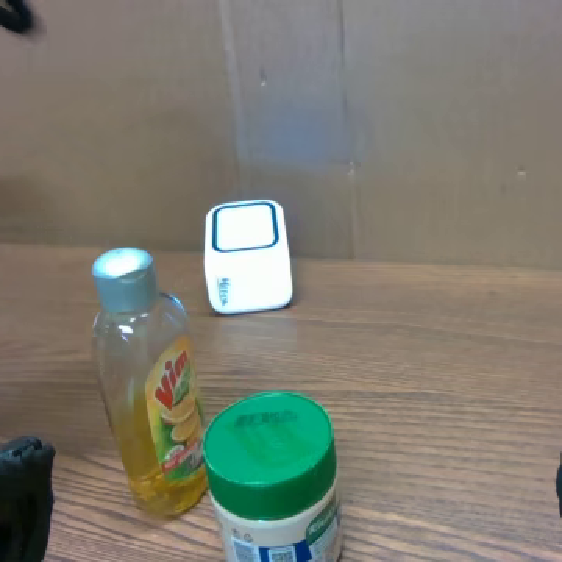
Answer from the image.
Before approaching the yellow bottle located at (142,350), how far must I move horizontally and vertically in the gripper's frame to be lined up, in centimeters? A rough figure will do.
left: 9, down: 7
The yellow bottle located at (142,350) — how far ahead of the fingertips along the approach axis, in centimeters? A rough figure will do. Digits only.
16
